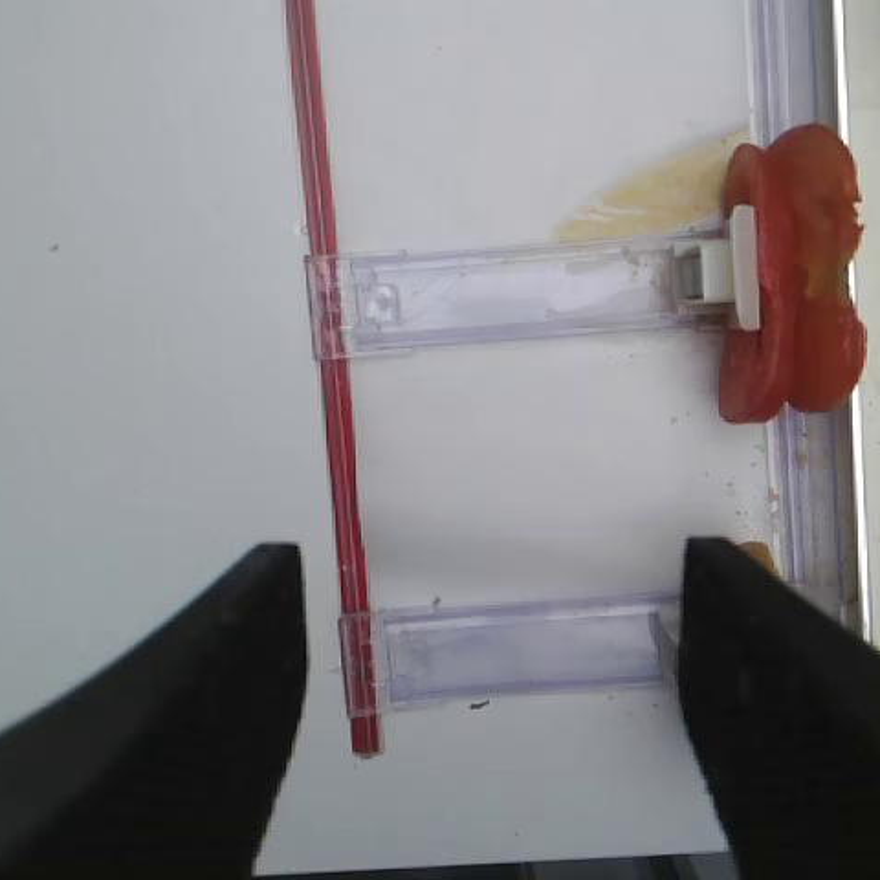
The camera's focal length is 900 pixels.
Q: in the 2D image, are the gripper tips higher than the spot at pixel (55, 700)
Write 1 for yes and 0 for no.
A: 1.
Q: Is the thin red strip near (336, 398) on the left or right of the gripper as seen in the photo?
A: Left.
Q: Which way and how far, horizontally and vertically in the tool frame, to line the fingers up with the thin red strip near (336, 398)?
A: Left: 5.6 cm and down: 5.4 cm.
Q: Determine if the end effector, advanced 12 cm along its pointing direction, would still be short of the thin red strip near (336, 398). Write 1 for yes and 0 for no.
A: 1
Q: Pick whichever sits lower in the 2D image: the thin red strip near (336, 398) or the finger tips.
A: The finger tips.
